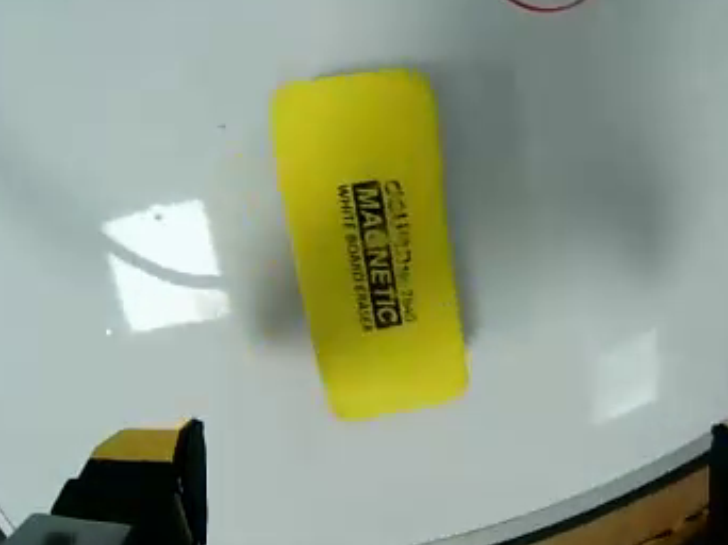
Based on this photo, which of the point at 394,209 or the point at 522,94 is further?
the point at 522,94

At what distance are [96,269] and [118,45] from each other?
3.25 inches

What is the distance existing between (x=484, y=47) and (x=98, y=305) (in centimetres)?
17.8

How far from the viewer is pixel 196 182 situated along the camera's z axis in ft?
0.489

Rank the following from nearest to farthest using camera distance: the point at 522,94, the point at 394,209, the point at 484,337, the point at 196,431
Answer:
the point at 196,431 → the point at 394,209 → the point at 522,94 → the point at 484,337

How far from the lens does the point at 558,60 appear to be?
147 mm

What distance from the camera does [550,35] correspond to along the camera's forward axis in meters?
0.145

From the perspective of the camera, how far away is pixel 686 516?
4.624ft

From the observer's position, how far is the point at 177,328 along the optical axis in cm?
16.2

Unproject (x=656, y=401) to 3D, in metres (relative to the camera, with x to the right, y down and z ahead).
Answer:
(0.152, 0.073, 0.196)

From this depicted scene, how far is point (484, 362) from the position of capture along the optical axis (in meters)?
0.177

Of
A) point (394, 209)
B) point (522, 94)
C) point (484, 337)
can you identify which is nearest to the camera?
point (394, 209)

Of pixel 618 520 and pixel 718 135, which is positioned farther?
pixel 618 520

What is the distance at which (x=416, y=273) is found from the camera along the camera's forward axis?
135 millimetres

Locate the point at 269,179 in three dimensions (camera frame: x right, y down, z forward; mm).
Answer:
(-34, -31, 151)

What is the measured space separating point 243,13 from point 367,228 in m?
0.089

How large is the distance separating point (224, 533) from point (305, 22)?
0.227 m

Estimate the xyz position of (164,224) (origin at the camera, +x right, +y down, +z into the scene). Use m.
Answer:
(-0.073, -0.016, 0.152)

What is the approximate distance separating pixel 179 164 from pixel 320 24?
69 mm

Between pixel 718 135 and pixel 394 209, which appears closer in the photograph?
pixel 394 209

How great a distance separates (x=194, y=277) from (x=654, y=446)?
0.251m

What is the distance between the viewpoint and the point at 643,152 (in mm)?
160

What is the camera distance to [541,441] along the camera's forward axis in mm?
192
